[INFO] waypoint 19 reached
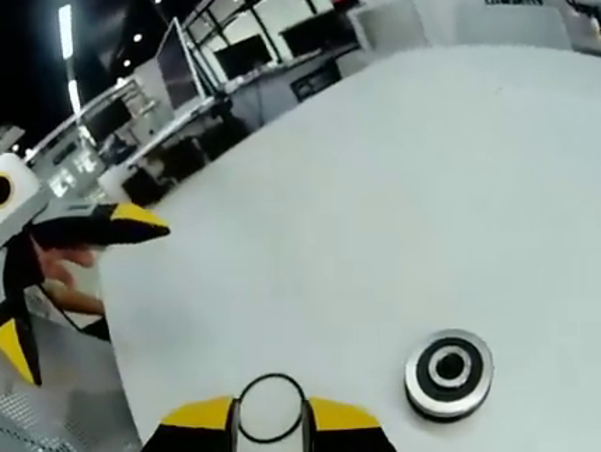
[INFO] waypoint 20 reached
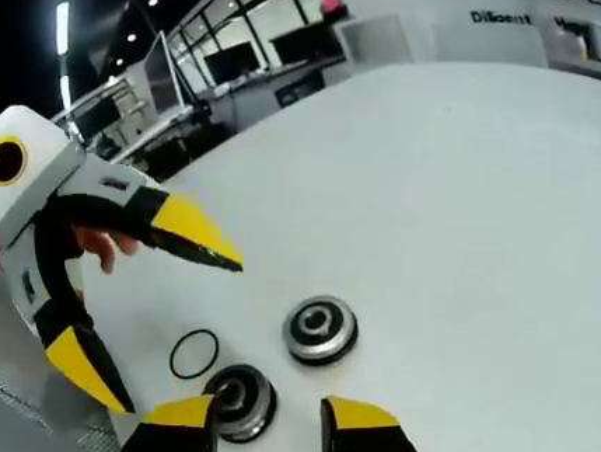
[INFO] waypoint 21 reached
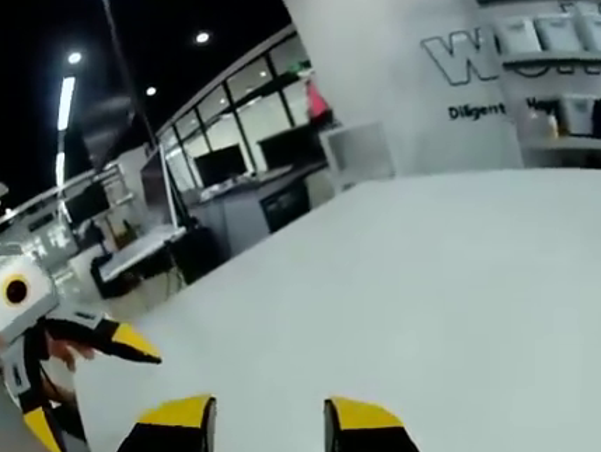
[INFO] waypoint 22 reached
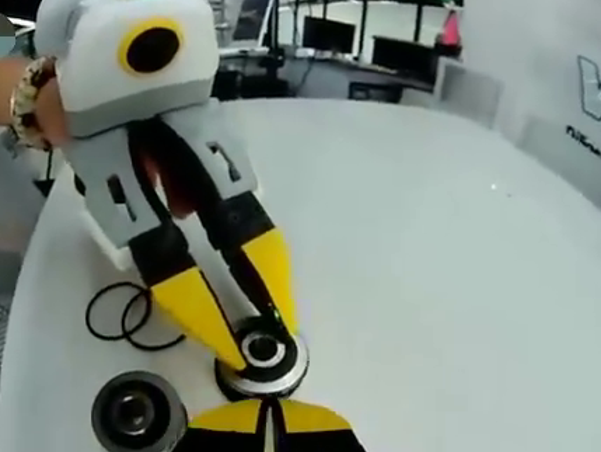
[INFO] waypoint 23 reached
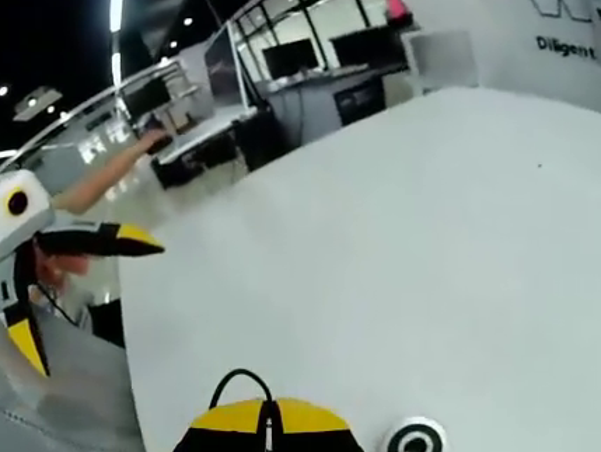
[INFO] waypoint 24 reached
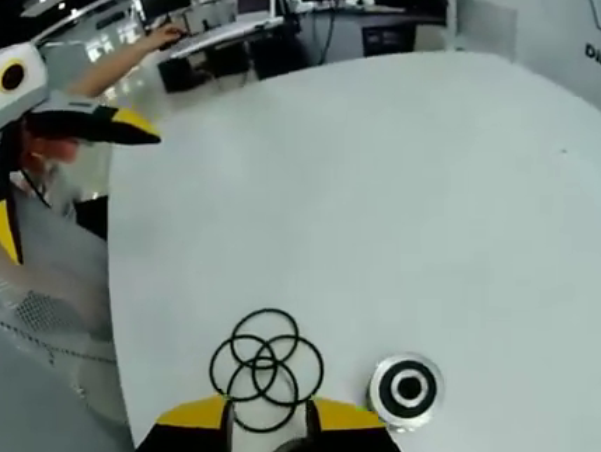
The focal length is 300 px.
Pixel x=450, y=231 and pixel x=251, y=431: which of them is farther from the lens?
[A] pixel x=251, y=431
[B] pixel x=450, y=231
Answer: B
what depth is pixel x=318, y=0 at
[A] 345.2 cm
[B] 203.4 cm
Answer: B
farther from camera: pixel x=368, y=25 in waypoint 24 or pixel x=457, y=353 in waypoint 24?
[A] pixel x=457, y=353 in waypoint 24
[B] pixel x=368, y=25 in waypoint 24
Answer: B
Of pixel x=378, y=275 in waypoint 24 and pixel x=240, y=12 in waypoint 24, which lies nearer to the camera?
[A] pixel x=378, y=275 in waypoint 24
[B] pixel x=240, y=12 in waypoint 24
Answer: A
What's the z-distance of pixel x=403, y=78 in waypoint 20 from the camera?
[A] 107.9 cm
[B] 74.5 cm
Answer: B
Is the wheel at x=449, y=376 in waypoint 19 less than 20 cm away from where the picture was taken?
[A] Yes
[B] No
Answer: A
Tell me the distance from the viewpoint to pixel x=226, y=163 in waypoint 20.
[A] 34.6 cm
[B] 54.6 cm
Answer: B
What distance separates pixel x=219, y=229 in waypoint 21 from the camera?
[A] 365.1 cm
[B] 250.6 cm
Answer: B
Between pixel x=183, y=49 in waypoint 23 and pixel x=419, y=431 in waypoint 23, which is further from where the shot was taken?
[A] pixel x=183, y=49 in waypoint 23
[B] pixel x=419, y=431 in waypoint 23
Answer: A
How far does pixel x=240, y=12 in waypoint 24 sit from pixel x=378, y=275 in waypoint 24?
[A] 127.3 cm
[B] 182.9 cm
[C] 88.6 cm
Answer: C
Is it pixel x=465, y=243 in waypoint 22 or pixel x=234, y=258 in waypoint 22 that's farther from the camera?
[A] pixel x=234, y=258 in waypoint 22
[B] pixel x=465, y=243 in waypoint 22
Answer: B
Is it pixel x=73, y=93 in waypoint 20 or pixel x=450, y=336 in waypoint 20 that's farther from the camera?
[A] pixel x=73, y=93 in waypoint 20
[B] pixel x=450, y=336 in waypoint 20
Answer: A
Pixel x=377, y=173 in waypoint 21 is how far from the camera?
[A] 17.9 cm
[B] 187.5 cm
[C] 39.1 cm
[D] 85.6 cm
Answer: B
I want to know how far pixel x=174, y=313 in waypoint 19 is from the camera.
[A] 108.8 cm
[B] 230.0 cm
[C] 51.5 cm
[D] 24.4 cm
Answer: D
